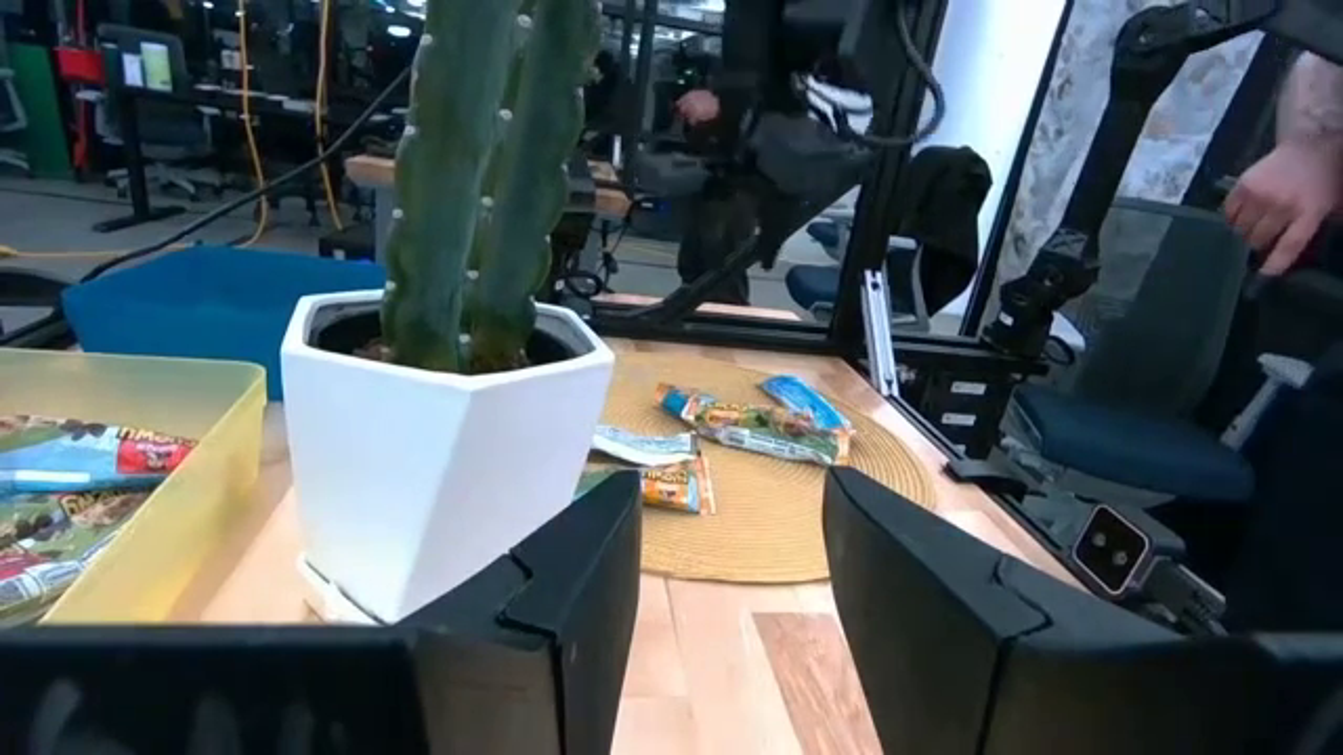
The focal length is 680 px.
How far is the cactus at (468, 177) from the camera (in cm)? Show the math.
Physical size: about 6.5 cm
Edge pixels: (397, 164), (566, 195)
Apparent size = sqrt((566 - 397)^2 + (195 - 164)^2) = 172 px
Distance from the camera = focal length * physical size / apparent size = 680 * 6.5 / 172 = 25.7 cm
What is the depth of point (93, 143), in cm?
387.7
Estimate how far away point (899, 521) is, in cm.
8.4
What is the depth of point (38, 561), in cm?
32.2
